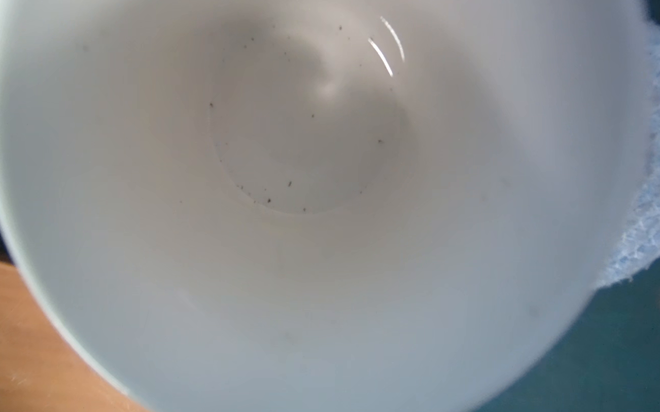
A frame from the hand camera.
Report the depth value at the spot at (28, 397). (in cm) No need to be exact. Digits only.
15
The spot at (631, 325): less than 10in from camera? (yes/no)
Yes
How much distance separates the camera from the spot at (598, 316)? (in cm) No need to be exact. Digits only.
19
